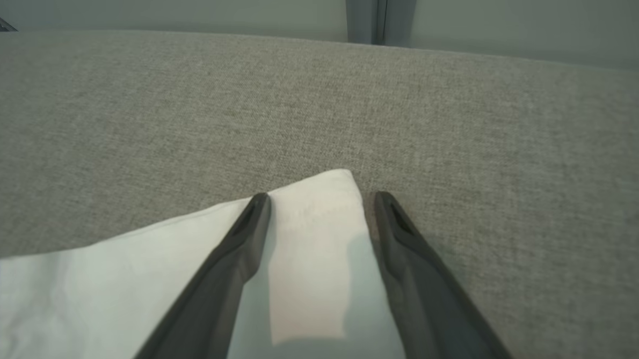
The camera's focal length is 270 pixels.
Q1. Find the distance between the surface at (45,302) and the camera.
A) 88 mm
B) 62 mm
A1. A)

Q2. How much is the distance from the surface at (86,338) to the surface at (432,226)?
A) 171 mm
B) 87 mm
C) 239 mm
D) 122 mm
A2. D)

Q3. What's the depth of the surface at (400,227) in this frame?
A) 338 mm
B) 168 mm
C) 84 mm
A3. C)

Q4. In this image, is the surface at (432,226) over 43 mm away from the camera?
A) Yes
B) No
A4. A)

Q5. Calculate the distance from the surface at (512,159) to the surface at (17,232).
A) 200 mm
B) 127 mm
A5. A)

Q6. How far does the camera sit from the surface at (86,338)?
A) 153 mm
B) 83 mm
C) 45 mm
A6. B)

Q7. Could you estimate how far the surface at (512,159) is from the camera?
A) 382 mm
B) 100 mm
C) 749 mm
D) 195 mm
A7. B)

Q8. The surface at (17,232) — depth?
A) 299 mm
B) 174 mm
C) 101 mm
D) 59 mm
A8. C)

